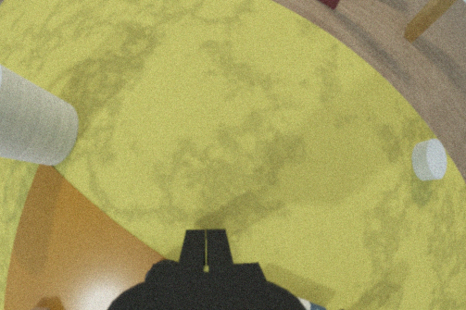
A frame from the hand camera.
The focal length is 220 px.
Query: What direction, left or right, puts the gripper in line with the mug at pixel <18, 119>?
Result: left
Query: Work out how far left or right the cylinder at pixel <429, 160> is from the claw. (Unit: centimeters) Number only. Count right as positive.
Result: 20.2
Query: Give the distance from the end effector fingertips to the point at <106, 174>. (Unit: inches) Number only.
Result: 3.9
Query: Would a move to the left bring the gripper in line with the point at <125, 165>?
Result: yes
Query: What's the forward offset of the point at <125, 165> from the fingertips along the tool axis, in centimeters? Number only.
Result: 2.2
